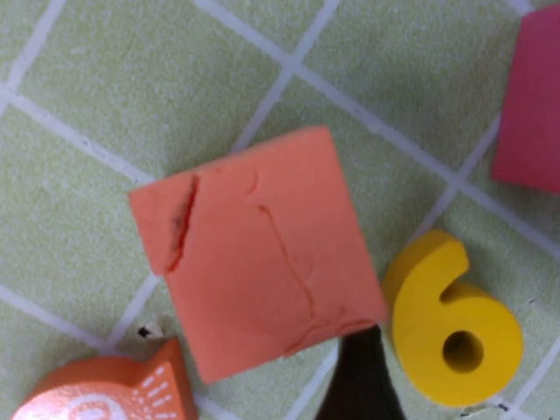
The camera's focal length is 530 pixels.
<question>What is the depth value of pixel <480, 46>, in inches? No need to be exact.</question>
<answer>About 5 in from the camera.</answer>
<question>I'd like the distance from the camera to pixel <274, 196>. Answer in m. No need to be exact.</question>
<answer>Somewhere near 0.09 m.</answer>
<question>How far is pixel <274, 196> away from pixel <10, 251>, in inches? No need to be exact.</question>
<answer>Roughly 3 in.</answer>
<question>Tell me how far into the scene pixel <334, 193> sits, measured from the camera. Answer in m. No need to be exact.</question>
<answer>Depth: 0.09 m.</answer>
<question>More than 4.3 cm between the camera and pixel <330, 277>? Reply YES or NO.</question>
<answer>YES</answer>
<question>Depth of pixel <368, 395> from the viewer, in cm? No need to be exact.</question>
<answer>8 cm, roughly.</answer>
